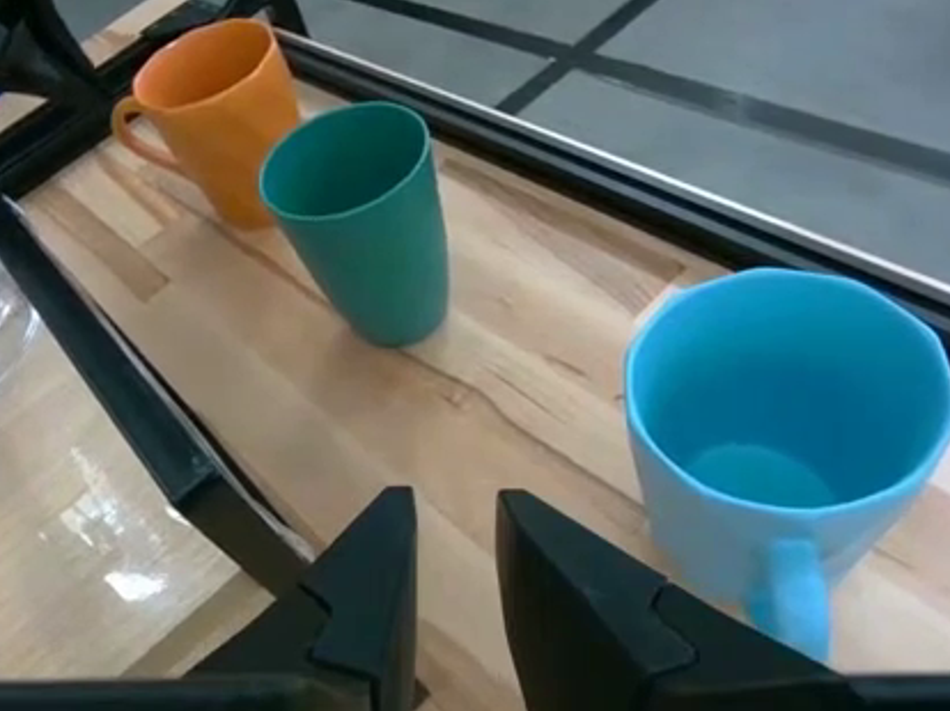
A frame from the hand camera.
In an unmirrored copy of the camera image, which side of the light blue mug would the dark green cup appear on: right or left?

left

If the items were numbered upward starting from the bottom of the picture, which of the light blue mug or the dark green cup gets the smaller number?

the light blue mug

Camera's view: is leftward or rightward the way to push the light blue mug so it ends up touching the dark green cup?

leftward

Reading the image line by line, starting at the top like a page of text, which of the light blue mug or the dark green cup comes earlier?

the dark green cup

